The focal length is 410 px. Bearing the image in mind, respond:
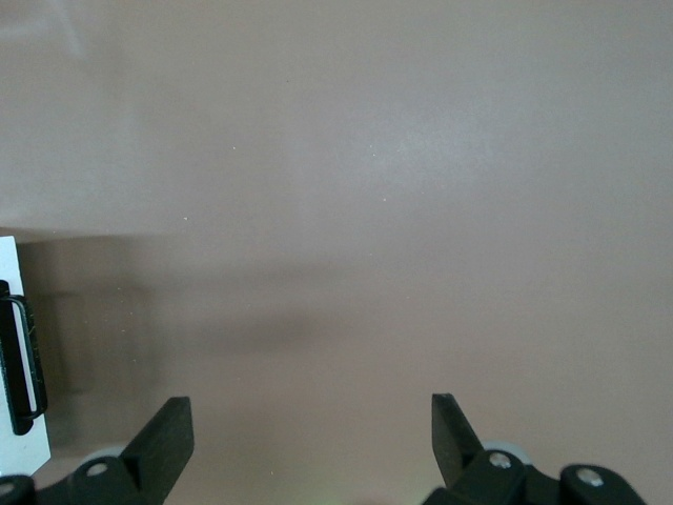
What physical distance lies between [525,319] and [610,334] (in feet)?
0.45

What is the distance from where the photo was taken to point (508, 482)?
0.10 meters

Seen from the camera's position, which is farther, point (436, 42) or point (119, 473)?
point (436, 42)

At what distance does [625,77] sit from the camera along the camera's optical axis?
1.929 ft

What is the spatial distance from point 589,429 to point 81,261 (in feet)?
2.89

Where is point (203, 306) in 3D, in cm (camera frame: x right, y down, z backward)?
(-22.2, 8.6, -66.5)

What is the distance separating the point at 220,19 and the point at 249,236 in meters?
0.33

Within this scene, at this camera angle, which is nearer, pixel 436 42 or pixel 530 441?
pixel 436 42

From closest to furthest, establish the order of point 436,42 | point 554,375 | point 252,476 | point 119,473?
point 119,473
point 436,42
point 554,375
point 252,476

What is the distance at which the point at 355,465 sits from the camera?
0.69 meters

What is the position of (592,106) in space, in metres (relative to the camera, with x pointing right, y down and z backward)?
(0.375, -0.218, -0.596)

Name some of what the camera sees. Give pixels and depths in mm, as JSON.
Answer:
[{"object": "drawer", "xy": [22, 357], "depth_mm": 513}]

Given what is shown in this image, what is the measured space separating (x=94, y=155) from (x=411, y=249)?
52.3cm

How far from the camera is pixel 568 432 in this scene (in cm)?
66.6

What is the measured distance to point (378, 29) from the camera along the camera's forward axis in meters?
0.59

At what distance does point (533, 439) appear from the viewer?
67.0 centimetres

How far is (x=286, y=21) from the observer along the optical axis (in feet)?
1.97

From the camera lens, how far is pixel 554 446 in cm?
67.0
